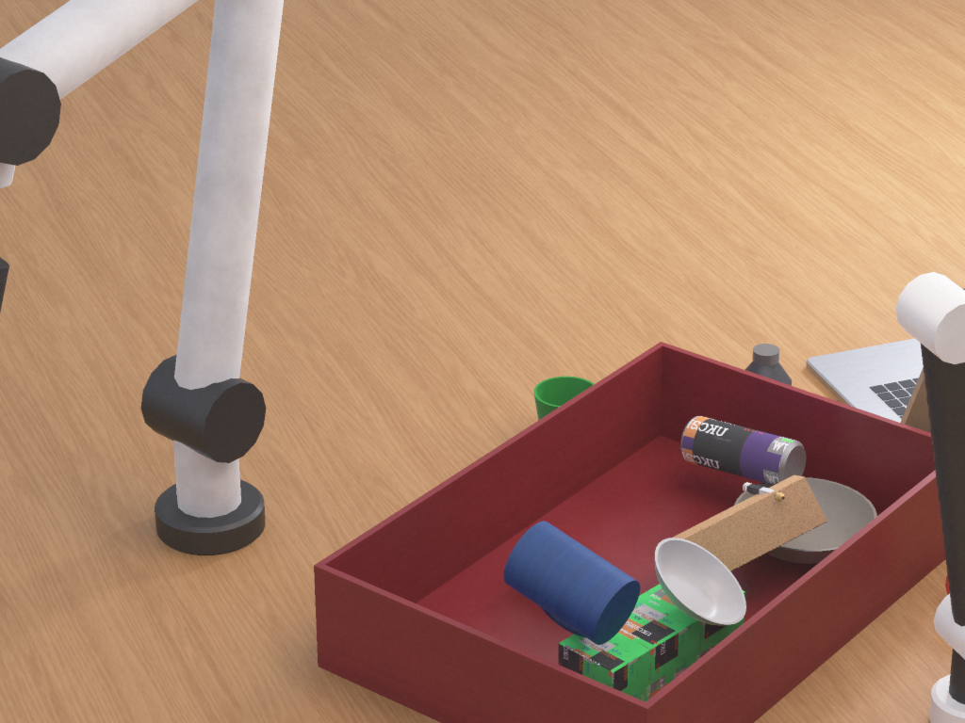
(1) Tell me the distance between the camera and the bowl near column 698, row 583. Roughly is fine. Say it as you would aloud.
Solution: two hundred seventy centimetres
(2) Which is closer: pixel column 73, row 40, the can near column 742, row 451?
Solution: pixel column 73, row 40
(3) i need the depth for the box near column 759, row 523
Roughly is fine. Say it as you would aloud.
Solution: two hundred seventy-nine centimetres
